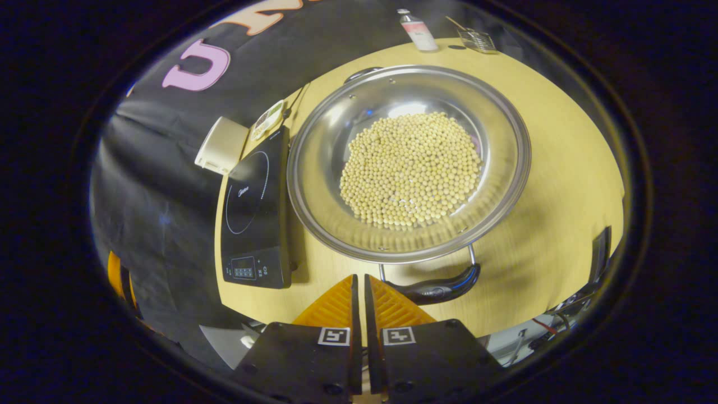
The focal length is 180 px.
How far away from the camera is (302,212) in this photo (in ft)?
0.662

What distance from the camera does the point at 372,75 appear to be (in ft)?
0.625

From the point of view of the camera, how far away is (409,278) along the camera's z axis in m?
0.188

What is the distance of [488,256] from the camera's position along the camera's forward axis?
15.0cm

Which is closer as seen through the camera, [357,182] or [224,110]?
[357,182]

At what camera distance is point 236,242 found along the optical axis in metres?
0.282

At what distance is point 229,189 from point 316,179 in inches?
12.24

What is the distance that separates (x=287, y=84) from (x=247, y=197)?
1.650ft

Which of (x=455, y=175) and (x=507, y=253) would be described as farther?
(x=455, y=175)

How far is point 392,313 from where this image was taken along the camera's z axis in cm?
8.6

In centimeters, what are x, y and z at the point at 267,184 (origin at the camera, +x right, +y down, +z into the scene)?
(-15.8, -4.3, 27.6)

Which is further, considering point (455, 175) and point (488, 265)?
point (455, 175)

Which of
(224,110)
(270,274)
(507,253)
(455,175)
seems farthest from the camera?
(224,110)

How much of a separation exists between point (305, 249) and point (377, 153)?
196 millimetres

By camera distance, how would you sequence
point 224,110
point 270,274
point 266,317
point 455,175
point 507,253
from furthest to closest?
point 224,110 → point 266,317 → point 270,274 → point 455,175 → point 507,253

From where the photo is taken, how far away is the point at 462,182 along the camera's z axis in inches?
7.14

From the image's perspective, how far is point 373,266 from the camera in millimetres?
211

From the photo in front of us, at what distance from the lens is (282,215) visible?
0.242 metres

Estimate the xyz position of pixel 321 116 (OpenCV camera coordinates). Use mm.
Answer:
(-56, -149, 230)

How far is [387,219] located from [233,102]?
737 millimetres

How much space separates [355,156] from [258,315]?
435mm

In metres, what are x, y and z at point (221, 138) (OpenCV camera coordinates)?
(-0.495, -0.279, 0.458)

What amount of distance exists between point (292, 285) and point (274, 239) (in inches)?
4.34
